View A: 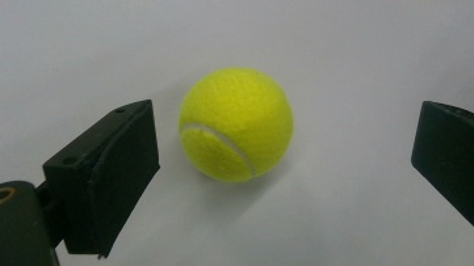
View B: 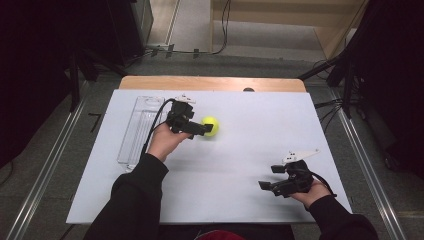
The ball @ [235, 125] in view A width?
Approximately 61 mm.

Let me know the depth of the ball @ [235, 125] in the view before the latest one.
138 mm, roughly.

